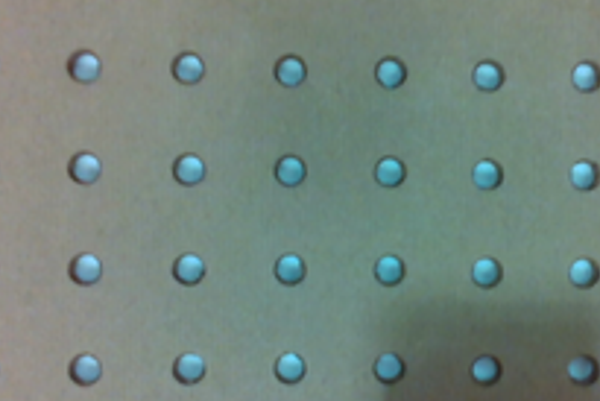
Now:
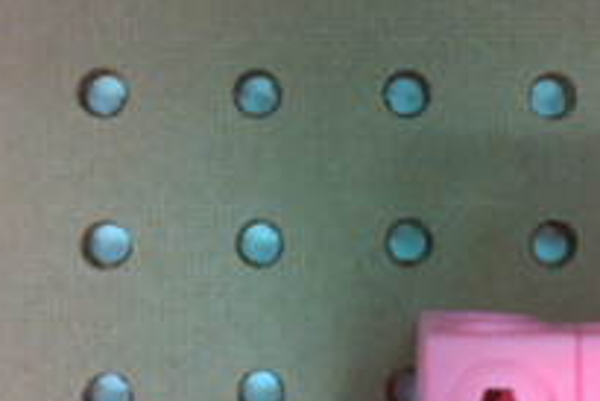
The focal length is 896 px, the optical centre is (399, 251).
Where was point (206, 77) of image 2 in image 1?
[257, 259]
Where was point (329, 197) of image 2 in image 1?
[336, 338]
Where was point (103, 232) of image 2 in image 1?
[187, 359]
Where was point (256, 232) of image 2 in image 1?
[287, 359]
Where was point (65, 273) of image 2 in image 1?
[162, 388]
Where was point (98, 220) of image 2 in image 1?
[183, 352]
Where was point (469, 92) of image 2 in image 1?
[431, 269]
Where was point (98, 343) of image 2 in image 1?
out of view
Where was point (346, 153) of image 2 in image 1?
[348, 309]
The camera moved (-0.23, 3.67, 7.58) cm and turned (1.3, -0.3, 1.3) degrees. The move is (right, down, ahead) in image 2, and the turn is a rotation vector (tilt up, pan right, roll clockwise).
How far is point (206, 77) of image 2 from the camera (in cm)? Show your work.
Match in image 1: (257, 259)
Lens distortion: small
Without the rotation = (257, 259) rotated by (-1.3, 0.3, -1.3) degrees = (262, 282)
Shift in y = 282 − 77 = 205 px
Pixels from centre = 282 − 251 = 31 px
Depth = (focal length × move down − pixels from centre × move ahead) ÷ shift = (896 × 3.67 − 31 × 7.58) ÷ 205 = (3288.32 − 234.98) ÷ 205 = 3053.34 ÷ 205 = 14.9 cm
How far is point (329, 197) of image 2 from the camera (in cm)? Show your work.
Match in image 1: (336, 338)
Lens distortion: small
Without the rotation = (336, 338) rotated by (-1.3, 0.3, -1.3) degrees = (343, 360)
Shift in y = 360 − 197 = 163 px
Pixels from centre = 360 − 251 = 109 px
Depth = (focal length × move down − pixels from centre × move ahead) ÷ shift = (896 × 3.67 − 109 × 7.58) ÷ 163 = (3288.32 − 826.22) ÷ 163 = 2462.1 ÷ 163 = 15.1 cm
